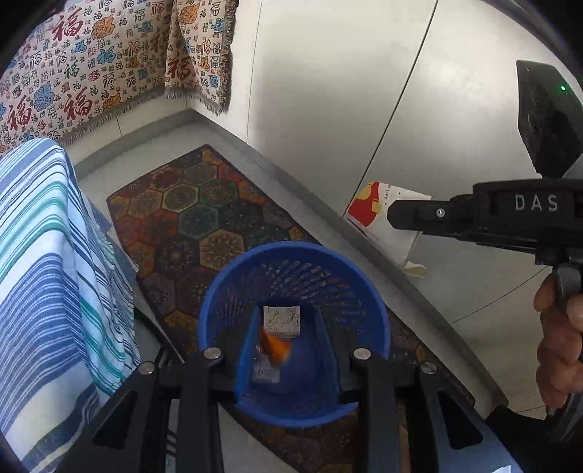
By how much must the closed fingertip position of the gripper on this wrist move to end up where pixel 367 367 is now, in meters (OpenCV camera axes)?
(0.029, 0.007, -0.062)

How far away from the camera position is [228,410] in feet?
1.221

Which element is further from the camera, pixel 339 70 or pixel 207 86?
pixel 207 86

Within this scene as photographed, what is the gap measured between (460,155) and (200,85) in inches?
31.06

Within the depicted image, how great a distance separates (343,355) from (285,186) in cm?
68.3

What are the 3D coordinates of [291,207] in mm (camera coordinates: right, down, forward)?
(13, -135, 678)

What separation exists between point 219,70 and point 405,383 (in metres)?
0.764

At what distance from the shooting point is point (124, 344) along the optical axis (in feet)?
0.510

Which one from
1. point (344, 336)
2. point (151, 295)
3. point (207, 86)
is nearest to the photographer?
point (344, 336)

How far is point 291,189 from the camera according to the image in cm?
70.0

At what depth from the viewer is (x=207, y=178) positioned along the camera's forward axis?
0.689 metres

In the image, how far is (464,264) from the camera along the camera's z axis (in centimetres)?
34.6

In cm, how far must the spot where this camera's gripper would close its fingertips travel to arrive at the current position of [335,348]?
5.1

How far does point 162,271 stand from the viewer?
49.9cm

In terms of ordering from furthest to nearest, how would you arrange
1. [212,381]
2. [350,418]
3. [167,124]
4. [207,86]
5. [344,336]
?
[167,124]
[207,86]
[350,418]
[344,336]
[212,381]

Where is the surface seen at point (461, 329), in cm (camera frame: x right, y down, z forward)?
(45.8, 20.7, 42.4)

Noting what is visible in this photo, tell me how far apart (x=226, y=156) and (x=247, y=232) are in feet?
1.201

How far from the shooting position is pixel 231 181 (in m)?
0.699

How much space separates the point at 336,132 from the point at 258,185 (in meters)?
0.357

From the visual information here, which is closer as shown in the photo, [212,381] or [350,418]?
[212,381]

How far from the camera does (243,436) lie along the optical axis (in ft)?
1.135

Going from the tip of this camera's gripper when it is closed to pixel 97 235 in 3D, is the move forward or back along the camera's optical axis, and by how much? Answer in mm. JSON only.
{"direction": "forward", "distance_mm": 82}

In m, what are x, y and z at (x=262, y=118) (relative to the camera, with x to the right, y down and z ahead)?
(-0.068, -0.369, 0.540)

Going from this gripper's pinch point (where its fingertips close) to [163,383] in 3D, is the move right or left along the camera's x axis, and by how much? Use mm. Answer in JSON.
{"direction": "left", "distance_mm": 46}

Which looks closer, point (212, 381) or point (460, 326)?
point (212, 381)

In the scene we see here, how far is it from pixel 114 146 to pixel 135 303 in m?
0.687

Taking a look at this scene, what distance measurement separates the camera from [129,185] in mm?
623
